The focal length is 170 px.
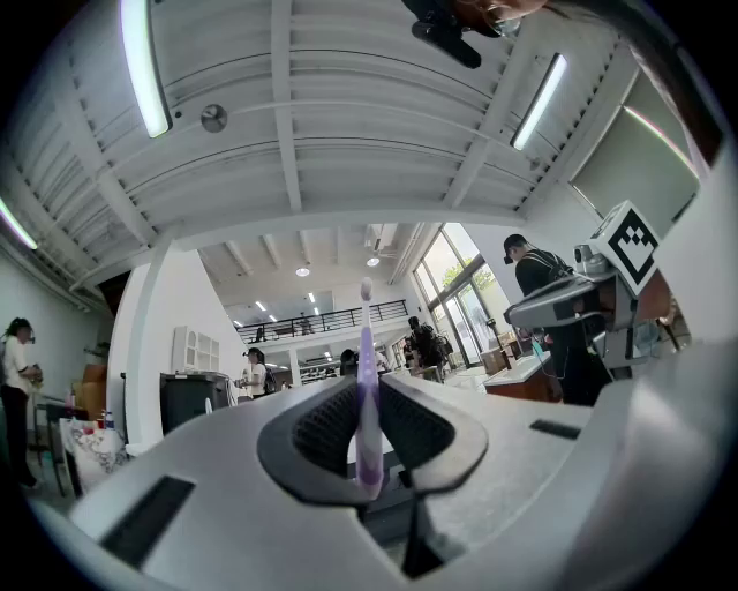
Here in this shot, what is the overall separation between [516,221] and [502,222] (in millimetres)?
416

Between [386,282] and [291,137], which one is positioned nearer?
[291,137]

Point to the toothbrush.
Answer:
[366, 398]

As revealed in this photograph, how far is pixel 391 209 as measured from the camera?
72.36 inches

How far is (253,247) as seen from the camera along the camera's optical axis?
597.2 cm

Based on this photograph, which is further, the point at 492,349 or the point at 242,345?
the point at 242,345

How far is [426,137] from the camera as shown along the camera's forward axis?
53.01 inches

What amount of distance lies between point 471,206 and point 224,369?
531.8 centimetres

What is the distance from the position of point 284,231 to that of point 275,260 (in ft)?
19.77

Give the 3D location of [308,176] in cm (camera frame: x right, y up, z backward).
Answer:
(-57.9, 114.1, -146.4)

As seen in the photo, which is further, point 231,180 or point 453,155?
point 453,155

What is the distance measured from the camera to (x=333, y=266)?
26.796ft

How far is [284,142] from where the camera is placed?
3.315 ft

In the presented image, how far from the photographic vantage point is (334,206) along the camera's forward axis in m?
1.71

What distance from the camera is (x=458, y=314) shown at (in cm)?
555.9

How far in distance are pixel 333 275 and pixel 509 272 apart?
6.76m

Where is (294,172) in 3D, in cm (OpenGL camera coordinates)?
(-62.6, 103.0, -125.1)

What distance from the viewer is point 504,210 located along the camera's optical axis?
247.4 cm
